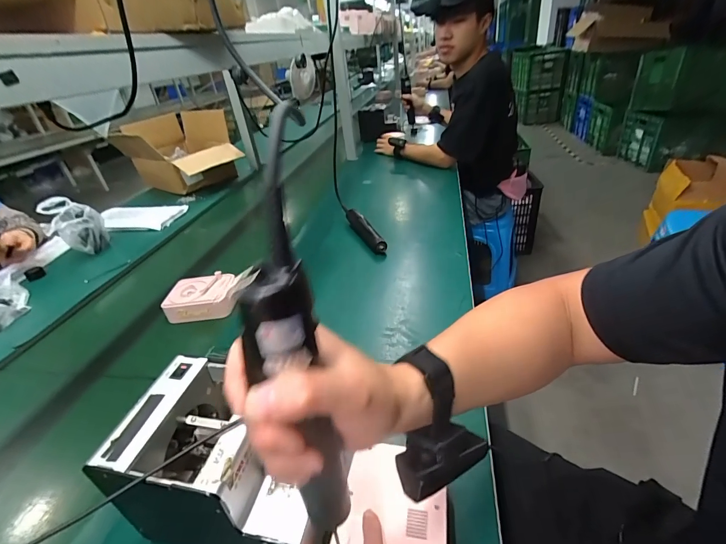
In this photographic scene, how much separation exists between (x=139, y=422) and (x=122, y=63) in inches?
16.40

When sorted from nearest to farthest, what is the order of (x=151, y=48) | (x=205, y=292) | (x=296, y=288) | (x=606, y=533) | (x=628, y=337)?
(x=296, y=288)
(x=628, y=337)
(x=606, y=533)
(x=151, y=48)
(x=205, y=292)

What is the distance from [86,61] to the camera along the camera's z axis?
1.292 feet

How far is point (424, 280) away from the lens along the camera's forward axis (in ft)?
2.348

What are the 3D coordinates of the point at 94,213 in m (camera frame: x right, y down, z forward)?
(-0.752, -0.164, 0.994)

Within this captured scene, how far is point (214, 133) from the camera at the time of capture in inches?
60.97

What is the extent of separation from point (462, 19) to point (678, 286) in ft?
3.576

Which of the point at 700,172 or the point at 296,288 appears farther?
the point at 700,172

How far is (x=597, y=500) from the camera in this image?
44.7cm

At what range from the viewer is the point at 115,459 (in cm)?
29.3

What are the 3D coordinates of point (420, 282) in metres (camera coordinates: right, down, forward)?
(0.116, 0.021, 0.716)

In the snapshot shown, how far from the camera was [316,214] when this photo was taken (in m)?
0.945

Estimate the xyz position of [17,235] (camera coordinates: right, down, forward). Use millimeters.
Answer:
(-916, -96, 941)

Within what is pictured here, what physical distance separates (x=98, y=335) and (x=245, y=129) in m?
0.926

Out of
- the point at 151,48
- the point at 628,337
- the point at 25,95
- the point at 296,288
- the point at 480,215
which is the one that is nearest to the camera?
the point at 296,288

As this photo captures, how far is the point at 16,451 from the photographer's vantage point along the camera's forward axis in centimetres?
49.8

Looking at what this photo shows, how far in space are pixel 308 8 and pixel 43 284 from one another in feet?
4.496

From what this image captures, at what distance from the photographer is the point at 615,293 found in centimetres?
29.4

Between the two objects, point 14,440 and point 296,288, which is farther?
point 14,440

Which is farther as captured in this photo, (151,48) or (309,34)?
(309,34)

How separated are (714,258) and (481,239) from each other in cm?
134.0

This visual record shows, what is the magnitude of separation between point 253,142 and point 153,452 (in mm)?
1352

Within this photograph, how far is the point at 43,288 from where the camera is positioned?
862 mm
